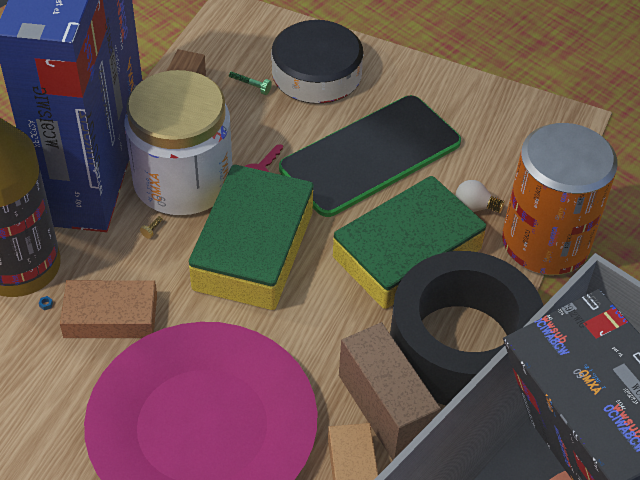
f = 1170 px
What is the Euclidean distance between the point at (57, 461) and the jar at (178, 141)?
262 mm.
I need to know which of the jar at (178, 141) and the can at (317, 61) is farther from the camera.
The can.
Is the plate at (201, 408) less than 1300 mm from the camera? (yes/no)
Yes.
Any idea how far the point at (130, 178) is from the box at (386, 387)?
324 mm.
